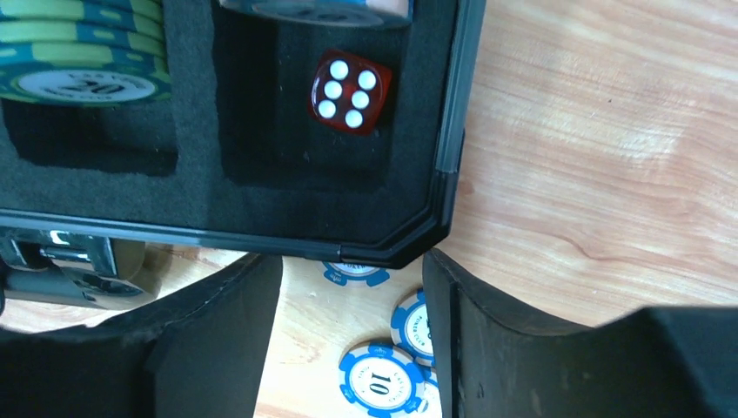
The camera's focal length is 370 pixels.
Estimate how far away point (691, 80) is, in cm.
12.4
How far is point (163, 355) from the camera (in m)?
0.063
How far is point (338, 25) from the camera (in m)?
0.087
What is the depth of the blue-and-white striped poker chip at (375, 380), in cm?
17.0
